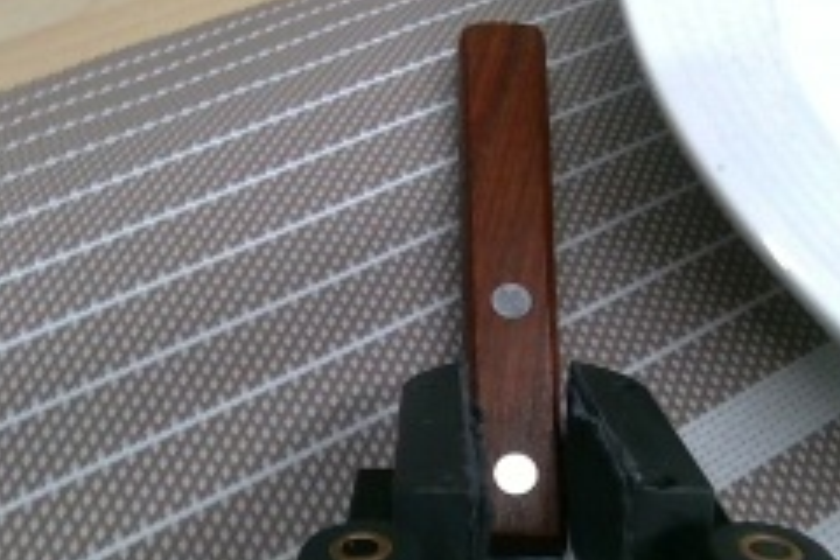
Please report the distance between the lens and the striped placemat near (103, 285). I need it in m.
0.124 meters
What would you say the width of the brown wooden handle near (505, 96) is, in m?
0.011 meters
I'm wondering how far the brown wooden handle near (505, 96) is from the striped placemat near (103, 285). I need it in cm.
7.2 centimeters
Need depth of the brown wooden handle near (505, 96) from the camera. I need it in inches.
4.7 inches
